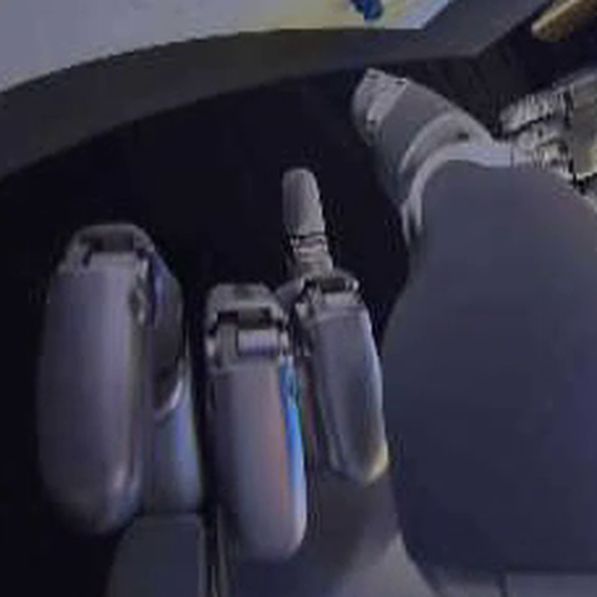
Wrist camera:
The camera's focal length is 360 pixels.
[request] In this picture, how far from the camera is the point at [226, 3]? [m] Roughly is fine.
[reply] The camera is 0.17 m from the point at [226, 3].
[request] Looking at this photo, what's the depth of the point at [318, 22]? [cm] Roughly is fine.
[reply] 24 cm from the camera.
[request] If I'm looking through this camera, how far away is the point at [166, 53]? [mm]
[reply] It's about 197 mm away.
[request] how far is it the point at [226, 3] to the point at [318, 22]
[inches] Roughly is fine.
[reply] Looks like 4 in.
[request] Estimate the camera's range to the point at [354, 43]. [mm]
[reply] 325 mm.
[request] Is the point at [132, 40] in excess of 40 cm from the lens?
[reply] no
